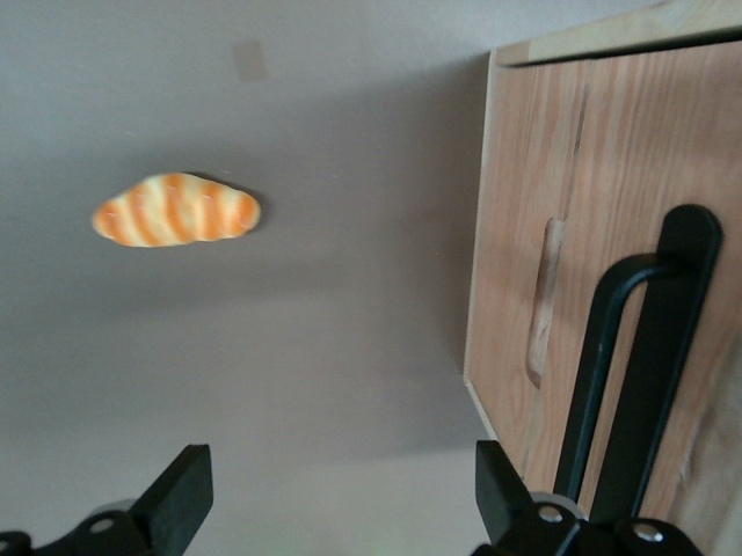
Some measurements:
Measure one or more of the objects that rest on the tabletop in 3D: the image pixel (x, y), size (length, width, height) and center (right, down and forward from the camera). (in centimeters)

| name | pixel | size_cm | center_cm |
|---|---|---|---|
| striped bread roll | [164, 210] | [13.8, 5.7, 3.8] | [-17.0, -6.2, 39.6] |

